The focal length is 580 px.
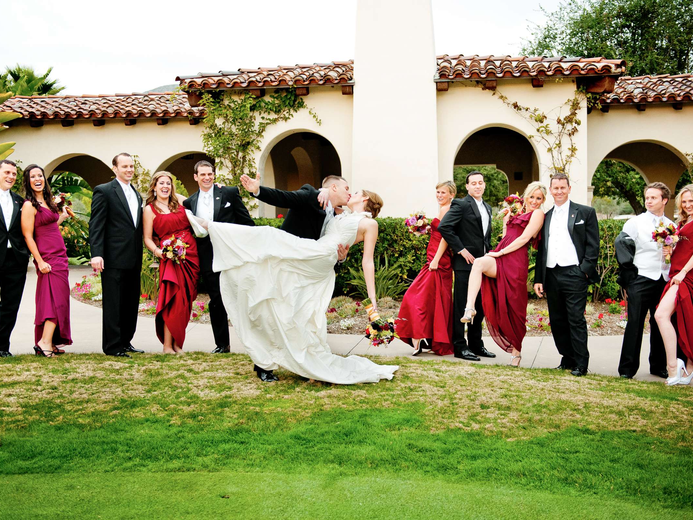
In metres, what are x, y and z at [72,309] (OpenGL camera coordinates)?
(-4.65, -0.84, -9.73)

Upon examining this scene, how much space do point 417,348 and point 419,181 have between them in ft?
20.4

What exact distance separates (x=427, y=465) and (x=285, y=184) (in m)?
15.5

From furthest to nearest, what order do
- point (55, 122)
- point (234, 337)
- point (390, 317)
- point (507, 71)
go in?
point (55, 122)
point (507, 71)
point (234, 337)
point (390, 317)

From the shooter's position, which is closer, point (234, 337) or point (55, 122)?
point (234, 337)

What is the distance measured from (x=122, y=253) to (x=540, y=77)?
9.40 metres

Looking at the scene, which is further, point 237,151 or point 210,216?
point 237,151

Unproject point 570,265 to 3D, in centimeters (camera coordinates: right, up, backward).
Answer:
(228, -5, -592)

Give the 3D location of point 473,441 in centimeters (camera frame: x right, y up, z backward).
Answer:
(88, -126, -402)

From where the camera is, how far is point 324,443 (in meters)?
3.94

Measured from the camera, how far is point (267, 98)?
13.2 meters

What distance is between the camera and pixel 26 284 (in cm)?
1188

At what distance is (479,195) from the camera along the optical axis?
6672mm

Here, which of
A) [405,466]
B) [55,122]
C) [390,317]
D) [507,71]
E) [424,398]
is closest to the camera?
[405,466]

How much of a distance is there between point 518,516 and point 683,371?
3539 mm

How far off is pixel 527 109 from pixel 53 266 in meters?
9.97

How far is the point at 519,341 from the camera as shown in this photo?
20.7ft

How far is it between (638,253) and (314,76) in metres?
8.48

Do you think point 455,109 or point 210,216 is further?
point 455,109

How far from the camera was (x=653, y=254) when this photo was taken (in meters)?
5.94

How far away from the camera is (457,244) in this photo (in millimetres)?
6607

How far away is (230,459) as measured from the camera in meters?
3.67

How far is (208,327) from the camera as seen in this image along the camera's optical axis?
8.46 metres
